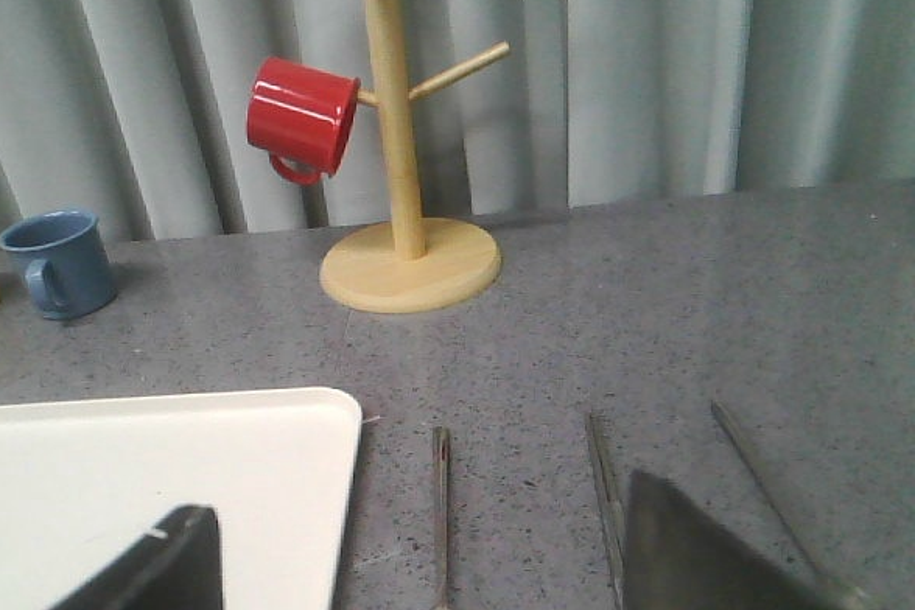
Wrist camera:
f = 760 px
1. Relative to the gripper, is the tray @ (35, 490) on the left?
yes
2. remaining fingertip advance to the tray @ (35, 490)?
28.4 cm
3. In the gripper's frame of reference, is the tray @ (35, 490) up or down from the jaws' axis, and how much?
16.2 cm down
